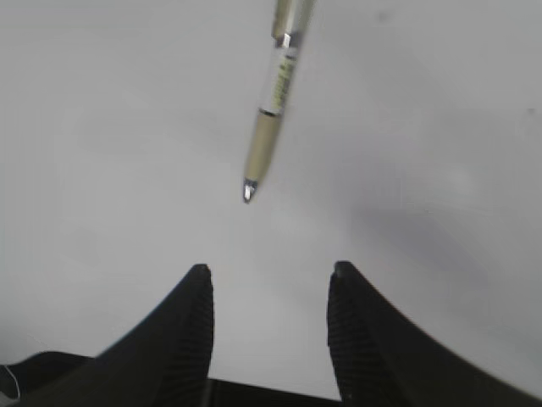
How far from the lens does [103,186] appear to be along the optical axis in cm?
27.3

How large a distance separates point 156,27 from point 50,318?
24.1 centimetres

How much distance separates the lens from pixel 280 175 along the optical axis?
0.790ft

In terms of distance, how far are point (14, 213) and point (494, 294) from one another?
1.041ft

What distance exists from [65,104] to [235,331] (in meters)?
0.184

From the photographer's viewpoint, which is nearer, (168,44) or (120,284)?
(168,44)

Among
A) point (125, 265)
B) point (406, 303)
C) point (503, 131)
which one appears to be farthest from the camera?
point (125, 265)

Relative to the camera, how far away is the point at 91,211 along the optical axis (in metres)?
0.282

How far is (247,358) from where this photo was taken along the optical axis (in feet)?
0.958

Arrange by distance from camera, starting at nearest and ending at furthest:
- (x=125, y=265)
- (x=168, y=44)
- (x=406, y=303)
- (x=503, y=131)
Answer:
(x=503, y=131) → (x=168, y=44) → (x=406, y=303) → (x=125, y=265)

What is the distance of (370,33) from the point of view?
204mm

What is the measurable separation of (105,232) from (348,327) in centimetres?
23.1

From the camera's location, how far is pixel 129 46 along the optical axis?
234mm

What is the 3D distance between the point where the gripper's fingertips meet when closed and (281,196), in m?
0.126

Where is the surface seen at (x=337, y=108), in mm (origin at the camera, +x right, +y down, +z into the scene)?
(34, -42, 220)

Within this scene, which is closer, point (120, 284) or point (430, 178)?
point (430, 178)

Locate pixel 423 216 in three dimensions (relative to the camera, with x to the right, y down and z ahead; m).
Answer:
(0.083, 0.016, 0.230)

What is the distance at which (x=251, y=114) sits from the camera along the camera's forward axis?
23.2 cm

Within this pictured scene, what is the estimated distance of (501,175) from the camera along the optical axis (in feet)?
0.698

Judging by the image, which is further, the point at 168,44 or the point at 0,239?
the point at 0,239

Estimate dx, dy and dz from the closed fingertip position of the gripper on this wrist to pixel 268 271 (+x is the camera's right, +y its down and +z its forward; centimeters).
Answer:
(-0.1, 2.8, 14.3)

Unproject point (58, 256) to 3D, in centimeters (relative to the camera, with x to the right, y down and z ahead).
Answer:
(-15.5, 5.0, 30.3)

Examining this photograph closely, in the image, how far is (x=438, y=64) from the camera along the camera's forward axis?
0.664 ft

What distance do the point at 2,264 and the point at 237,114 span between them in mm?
229

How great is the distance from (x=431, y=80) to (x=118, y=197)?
20.0 centimetres

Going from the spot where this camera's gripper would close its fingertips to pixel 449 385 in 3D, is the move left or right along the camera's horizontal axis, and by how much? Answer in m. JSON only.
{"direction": "right", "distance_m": 0.028}

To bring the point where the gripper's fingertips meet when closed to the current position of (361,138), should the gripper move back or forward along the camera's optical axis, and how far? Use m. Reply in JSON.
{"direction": "forward", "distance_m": 0.102}
